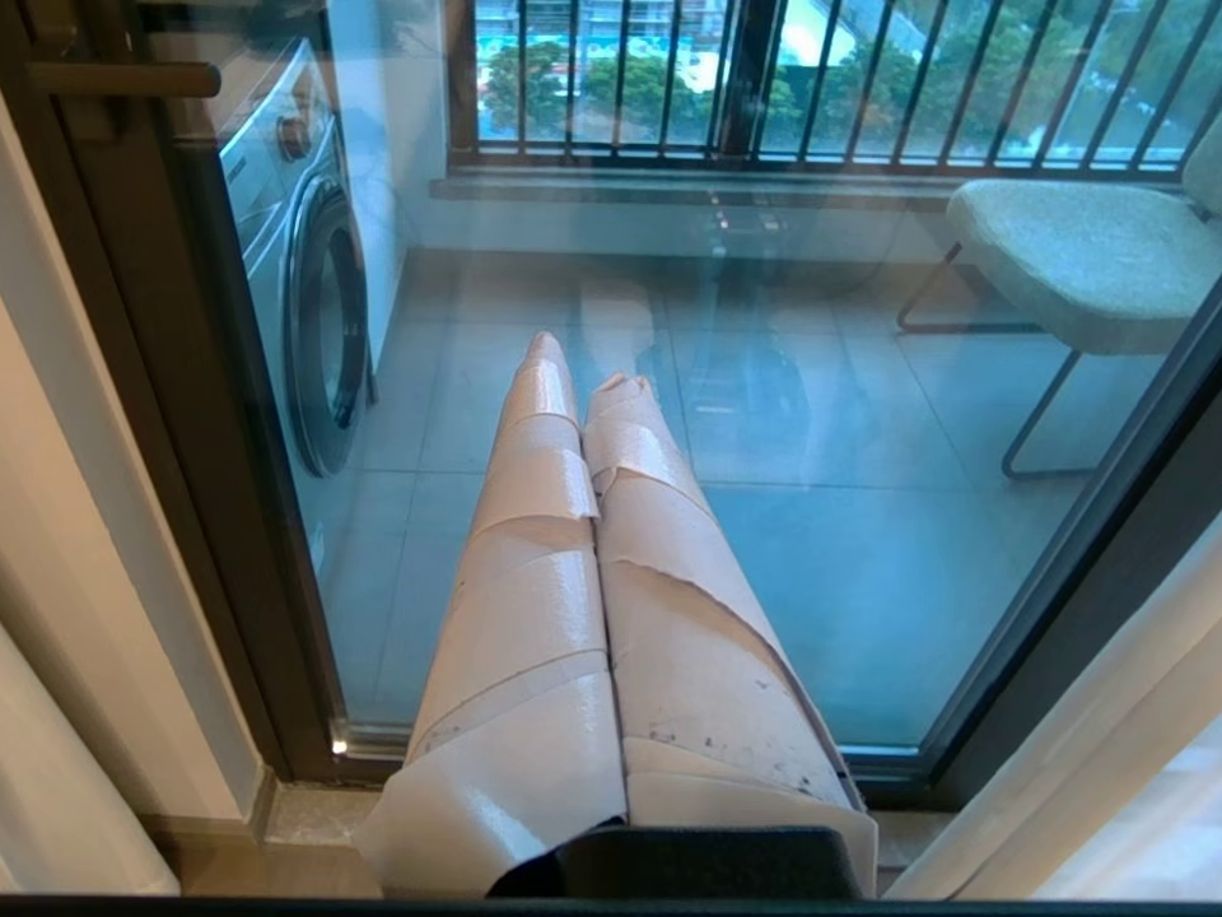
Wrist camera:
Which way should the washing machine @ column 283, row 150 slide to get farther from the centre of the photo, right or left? Left.
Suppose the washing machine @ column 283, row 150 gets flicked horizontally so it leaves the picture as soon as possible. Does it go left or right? Left.
